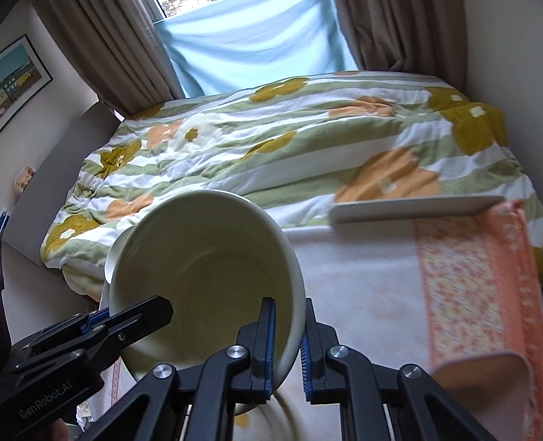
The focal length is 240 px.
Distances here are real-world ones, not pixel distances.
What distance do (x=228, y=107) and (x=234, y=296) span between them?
1017mm

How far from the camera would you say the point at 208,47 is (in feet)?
3.569

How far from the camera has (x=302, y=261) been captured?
290 millimetres

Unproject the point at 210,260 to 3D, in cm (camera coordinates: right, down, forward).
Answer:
(-3.8, 2.4, 14.3)

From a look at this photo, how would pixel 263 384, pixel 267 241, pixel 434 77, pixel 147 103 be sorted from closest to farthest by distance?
pixel 263 384
pixel 267 241
pixel 434 77
pixel 147 103

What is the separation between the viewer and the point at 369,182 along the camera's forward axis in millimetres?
550

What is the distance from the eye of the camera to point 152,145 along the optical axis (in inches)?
40.50

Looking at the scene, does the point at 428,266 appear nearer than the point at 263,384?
No

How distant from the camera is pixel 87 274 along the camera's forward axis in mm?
600

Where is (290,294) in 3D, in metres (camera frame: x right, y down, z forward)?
(0.007, 0.028, 0.087)

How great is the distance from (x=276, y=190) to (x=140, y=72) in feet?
4.048

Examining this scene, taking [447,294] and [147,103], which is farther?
[147,103]

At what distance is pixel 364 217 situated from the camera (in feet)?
0.937

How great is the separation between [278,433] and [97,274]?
718mm

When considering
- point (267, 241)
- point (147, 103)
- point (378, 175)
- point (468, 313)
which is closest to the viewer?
point (267, 241)

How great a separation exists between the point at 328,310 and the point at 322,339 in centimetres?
18.4

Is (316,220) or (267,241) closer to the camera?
(267,241)

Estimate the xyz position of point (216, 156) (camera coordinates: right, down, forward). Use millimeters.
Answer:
(-193, -225, 804)

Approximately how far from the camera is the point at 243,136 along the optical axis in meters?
0.837

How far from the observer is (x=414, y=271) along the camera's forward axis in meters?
0.237

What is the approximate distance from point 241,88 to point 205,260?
4.642 feet

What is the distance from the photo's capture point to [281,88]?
936 millimetres

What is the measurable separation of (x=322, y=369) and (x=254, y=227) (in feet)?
0.222
